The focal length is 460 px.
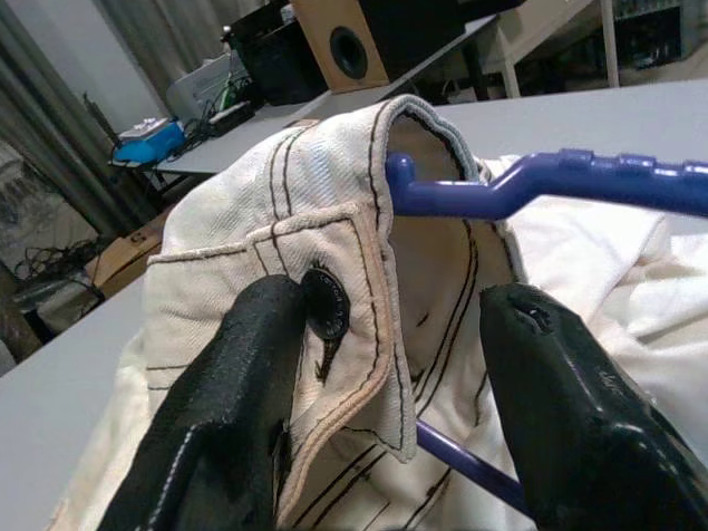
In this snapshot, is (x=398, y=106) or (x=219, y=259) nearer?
(x=398, y=106)

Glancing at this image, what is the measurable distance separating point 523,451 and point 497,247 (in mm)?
53

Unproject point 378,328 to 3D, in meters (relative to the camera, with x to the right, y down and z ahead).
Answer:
(0.005, 0.013, 0.091)

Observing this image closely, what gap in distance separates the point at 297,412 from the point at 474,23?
1184mm

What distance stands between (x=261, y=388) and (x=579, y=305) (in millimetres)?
196

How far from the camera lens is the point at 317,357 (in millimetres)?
96

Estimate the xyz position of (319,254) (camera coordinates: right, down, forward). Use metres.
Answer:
(-0.008, -0.002, 0.098)

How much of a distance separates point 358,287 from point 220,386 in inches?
1.50

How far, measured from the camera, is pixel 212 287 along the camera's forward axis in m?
0.128

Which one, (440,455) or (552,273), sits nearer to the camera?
(440,455)

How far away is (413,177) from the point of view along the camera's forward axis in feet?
0.306

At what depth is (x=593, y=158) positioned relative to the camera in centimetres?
7.6

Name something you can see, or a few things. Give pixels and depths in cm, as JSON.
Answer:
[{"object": "dark button", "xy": [327, 302], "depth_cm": 9.6}]

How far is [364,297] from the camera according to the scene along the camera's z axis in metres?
0.093

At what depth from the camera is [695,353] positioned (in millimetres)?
189

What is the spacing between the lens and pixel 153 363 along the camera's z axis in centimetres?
14.2

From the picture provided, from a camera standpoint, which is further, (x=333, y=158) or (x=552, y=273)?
(x=552, y=273)

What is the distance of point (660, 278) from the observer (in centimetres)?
23.2
